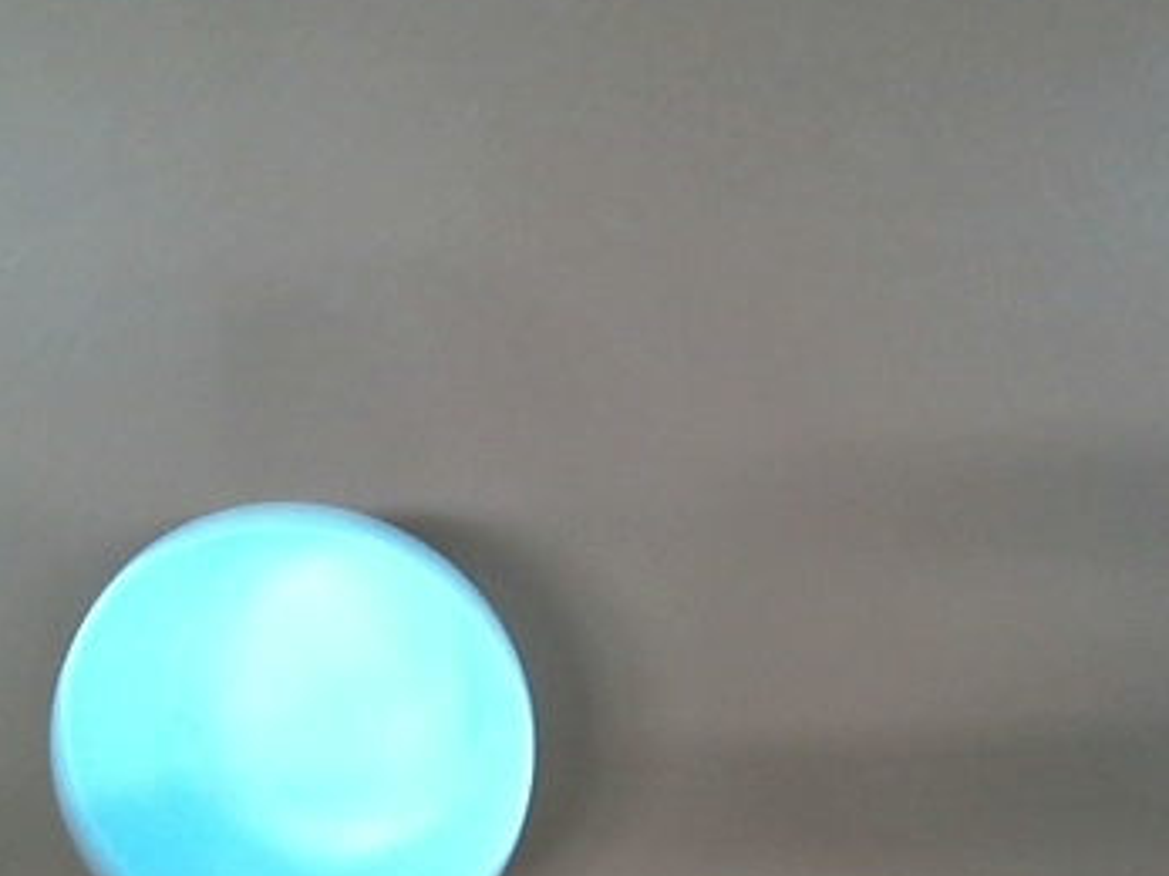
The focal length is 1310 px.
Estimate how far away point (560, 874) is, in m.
0.37
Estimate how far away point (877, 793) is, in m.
0.36
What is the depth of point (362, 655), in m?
0.36
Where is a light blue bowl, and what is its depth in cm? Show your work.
Location: (291, 695)
Edges: (52, 742), (533, 742)
Size in pixels = 533 - 52 = 481 px
Physical size: about 11.9 cm
Distance = focal length * physical size / size in pixels = 1310 * 11.9 / 481 = 32.4 cm
